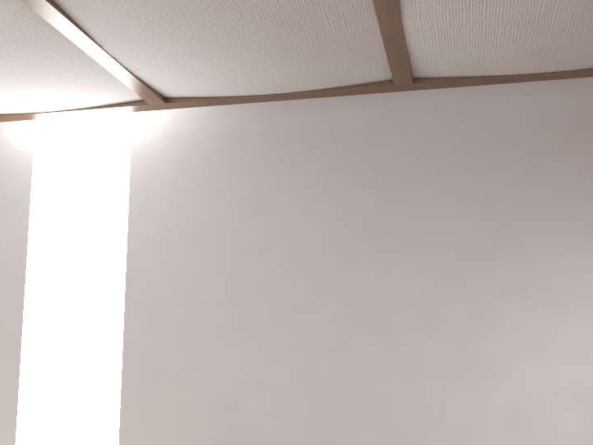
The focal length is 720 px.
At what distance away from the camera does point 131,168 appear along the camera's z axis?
459cm

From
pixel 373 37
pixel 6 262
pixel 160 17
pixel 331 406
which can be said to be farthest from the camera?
pixel 6 262

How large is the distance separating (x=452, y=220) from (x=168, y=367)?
1.88 meters

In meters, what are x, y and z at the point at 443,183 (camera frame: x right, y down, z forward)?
(0.83, -0.22, 4.13)

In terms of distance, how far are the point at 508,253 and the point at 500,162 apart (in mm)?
513

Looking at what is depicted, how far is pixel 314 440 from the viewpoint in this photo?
4023mm

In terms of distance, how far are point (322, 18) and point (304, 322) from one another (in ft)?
5.86

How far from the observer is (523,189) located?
4.03 m

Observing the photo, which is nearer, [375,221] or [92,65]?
[92,65]

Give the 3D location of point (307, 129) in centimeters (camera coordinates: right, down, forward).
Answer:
(7, -56, 437)

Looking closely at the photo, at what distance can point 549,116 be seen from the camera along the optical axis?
407 cm

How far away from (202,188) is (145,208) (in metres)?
0.39

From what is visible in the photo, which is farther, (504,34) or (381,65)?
(381,65)

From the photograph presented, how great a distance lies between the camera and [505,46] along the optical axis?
3.32 metres

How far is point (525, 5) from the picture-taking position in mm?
2942

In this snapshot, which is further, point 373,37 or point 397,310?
point 397,310

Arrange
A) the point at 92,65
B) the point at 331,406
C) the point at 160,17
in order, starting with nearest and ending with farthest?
the point at 160,17
the point at 92,65
the point at 331,406

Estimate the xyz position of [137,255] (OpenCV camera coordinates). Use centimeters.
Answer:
(-99, 21, 447)

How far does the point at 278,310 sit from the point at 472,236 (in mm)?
1181

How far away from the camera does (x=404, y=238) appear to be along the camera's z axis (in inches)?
162

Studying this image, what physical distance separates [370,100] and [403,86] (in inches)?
17.0

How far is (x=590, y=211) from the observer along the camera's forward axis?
155 inches

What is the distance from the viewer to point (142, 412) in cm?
428
